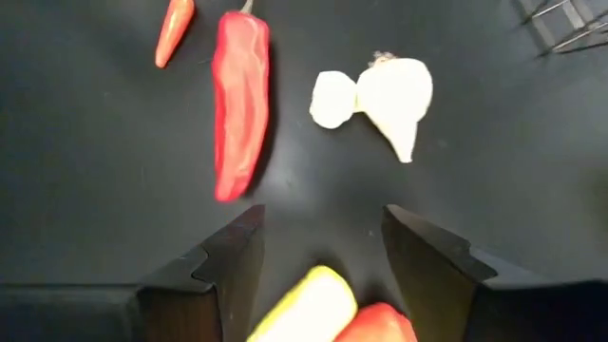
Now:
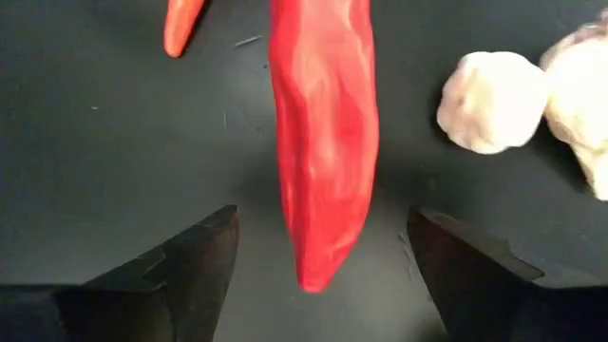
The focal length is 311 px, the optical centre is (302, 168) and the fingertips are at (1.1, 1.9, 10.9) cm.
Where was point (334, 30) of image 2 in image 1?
[245, 53]
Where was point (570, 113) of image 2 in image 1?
[365, 104]
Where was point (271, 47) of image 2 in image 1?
[212, 61]
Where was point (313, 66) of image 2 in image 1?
[231, 72]
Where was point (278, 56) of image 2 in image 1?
[214, 66]
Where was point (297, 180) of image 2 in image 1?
[221, 136]
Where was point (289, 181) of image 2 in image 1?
[217, 139]
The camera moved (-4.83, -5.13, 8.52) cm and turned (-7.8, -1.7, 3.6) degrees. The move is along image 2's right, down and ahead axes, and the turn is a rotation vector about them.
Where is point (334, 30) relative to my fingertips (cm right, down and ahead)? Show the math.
Match in image 1: (245, 53)
Lens distortion: small
Without the rotation = (245, 53) rotated by (7.8, 1.7, -3.6) degrees = (242, 7)
Parallax in x = 242 − 334 = -92 px
Pixels from centre = 242 − 302 = -60 px
Depth = (focal length × move right − pixels from centre × move ahead) ÷ parallax = (311 × (-4.83) − (-60) × 8.52) ÷ (-92) = (-1502.13 − (-511.2)) ÷ (-92) = -990.93 ÷ (-92) = 10.8 cm
Right of the camera = (x − centre x) × depth ÷ focal length = (334 − 302) × 10.8 ÷ 311 = 1.1 cm
Down from the camera = (y − centre y) × depth ÷ focal length = (30 − 168) × 10.8 ÷ 311 = -4.8 cm
From the fingertips = (right, down, depth) − fingertips = (1.1, -4.8, 10.8) − (1.1, 1.9, 10.9) = (0.0, -6.7, -0.1) cm
Between the fingers? no
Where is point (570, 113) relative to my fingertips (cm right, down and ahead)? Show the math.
Match in image 1: (365, 104)
Lens distortion: small
Without the rotation = (365, 104) rotated by (7.8, 1.7, -3.6) degrees = (372, 53)
Parallax in x = 372 − 570 = -198 px
Pixels from centre = 372 − 302 = 70 px
Depth = (focal length × move right − pixels from centre × move ahead) ÷ parallax = (311 × (-4.83) − 70 × 8.52) ÷ (-198) = (-1502.13 − 596.4) ÷ (-198) = -2098.53 ÷ (-198) = 10.6 cm
Right of the camera ≈ 9.3 cm
Down from the camera ≈ -1.9 cm
From the fingertips = (right, down, depth) − fingertips = (9.3, -1.9, 10.6) − (1.1, 1.9, 10.9) = (8.2, -3.8, -0.3) cm
Between the fingers? no
